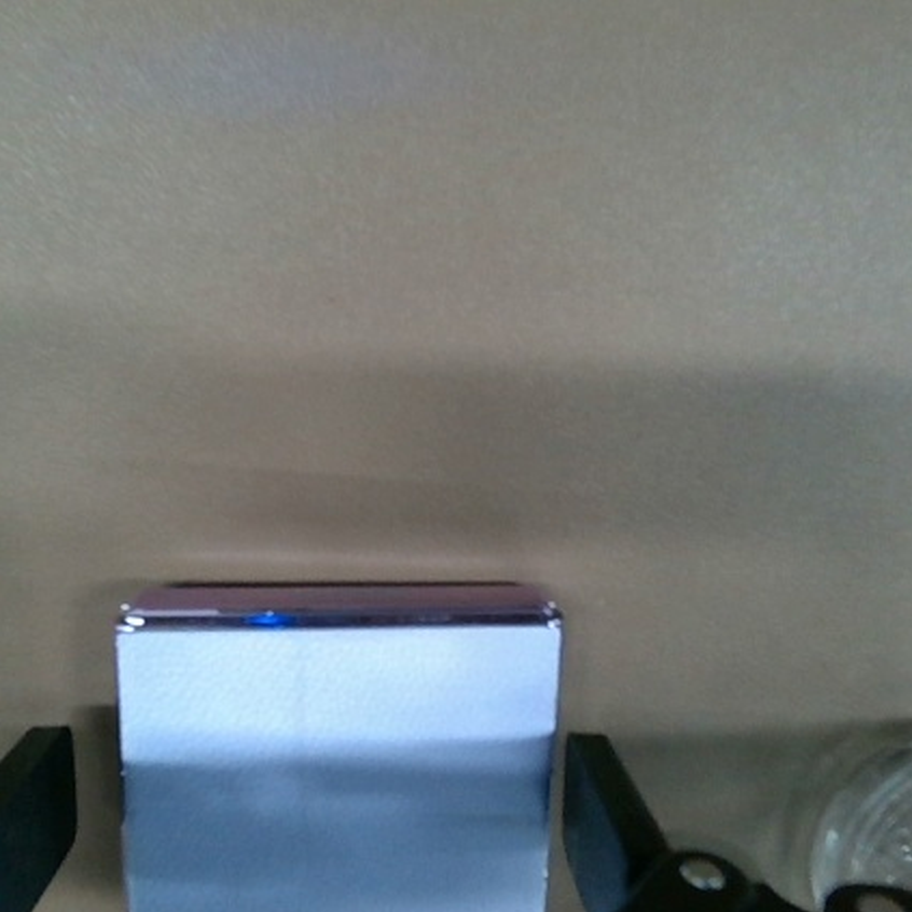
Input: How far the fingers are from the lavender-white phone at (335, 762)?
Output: approx. 2.0 cm
